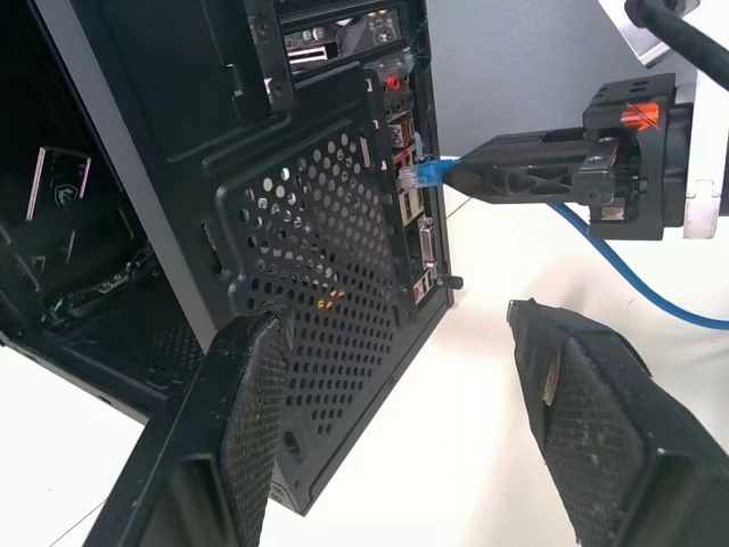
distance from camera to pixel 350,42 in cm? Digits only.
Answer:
20.9
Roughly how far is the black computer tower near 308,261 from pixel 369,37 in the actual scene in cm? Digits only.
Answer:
11.6
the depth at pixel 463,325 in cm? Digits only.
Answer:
32.0
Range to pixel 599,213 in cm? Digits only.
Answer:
18.6
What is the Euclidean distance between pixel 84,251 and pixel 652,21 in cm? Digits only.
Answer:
46.0
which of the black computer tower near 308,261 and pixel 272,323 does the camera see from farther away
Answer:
black computer tower near 308,261
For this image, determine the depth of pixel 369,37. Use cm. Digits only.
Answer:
21.8
